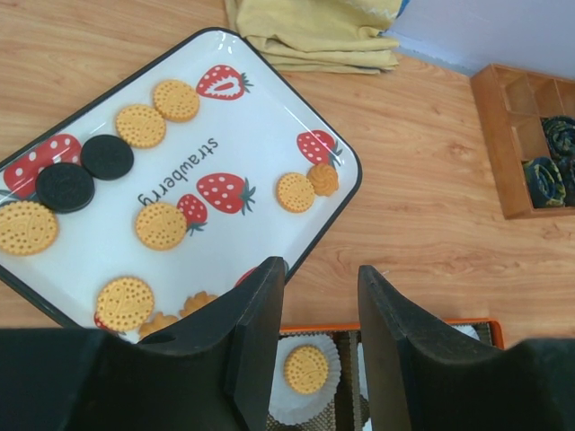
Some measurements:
I need the distance between the fingertips and the golden cookie located at (23, 228). (in inches) 12.3 inches
From the tips of the fingers, how far is it to the black cookie located at (105, 152), in inches? 12.5 inches
What lateral correction lines the TCP up with the strawberry-printed tray located at (256, 136), in inches? 3.2 inches to the left
How far does the TCP still need to travel forward to reach the level of the strawberry-printed tray located at (256, 136), in inches? 11.4 inches
